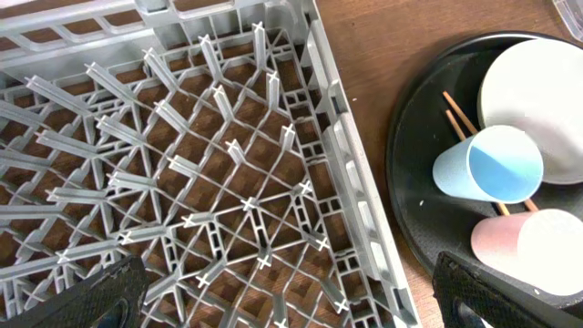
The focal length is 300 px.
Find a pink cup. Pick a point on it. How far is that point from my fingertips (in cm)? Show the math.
Where the fingertips would meet: pixel (289, 269), depth ≈ 9.5 cm
Pink cup: pixel (526, 244), depth ≈ 27.5 cm
Forward = object depth - fingertip depth = 27.5 - 9.5 = 18.0 cm
Right of the fingertips ≈ 22.2 cm
Down from the fingertips ≈ 4.1 cm
Total distance = √(forward² + right² + down²) = √(18.0² + 22.2² + 4.1²) = 28.9 cm
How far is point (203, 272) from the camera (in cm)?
31.3
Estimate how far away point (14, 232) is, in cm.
31.6
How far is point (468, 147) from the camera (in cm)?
28.6
